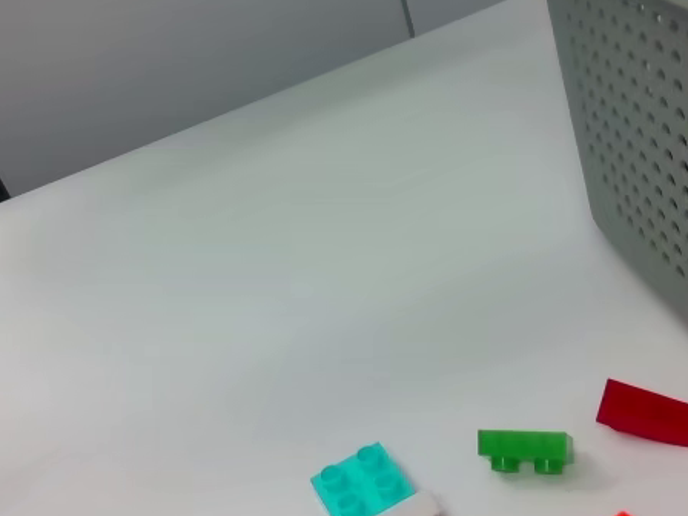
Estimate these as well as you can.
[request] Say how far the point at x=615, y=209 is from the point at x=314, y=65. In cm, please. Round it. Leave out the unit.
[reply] 48
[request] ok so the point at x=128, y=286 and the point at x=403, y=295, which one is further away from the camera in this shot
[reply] point at x=128, y=286
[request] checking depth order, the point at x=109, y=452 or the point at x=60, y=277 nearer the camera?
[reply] point at x=109, y=452
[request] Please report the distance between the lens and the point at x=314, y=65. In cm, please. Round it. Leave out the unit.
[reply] 83
